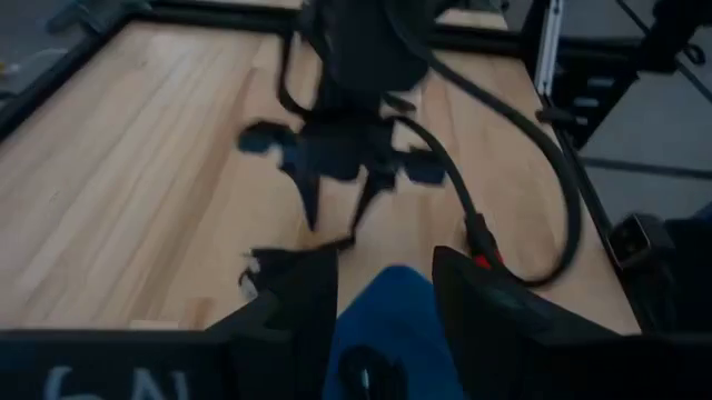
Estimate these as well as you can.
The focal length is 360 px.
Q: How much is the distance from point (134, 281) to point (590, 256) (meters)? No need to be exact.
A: 0.47
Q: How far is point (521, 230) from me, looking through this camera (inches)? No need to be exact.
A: 16
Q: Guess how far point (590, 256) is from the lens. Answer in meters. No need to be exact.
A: 0.39
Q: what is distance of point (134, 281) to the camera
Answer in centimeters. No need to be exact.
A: 34
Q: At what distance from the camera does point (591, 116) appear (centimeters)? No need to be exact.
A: 73
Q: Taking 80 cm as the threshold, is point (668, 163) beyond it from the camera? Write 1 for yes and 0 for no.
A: 1
